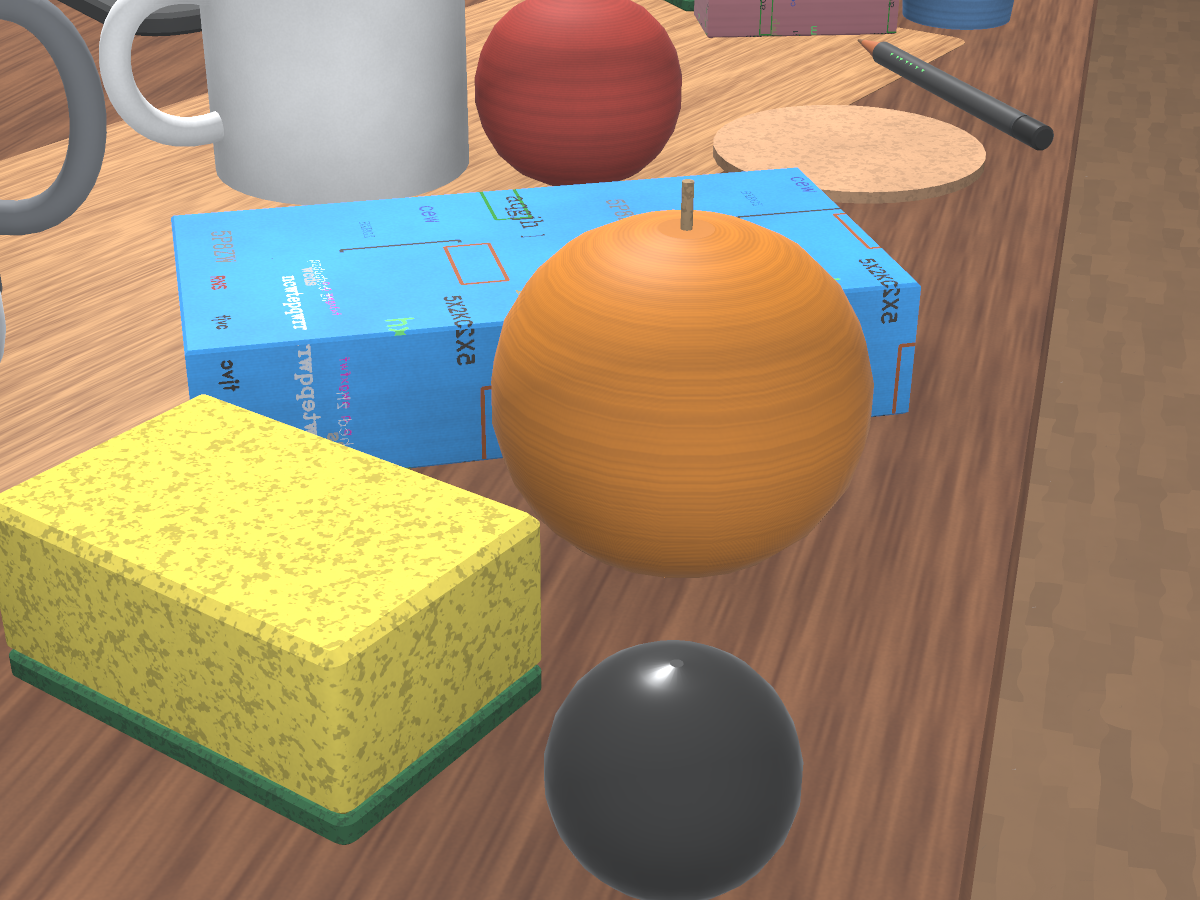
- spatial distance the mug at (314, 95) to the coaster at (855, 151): 191mm
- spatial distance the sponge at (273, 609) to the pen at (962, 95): 452mm
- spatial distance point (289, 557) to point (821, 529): 138mm
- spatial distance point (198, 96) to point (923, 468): 378mm
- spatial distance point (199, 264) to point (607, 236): 129mm
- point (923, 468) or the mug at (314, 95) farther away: the mug at (314, 95)
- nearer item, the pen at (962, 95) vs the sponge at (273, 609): the sponge
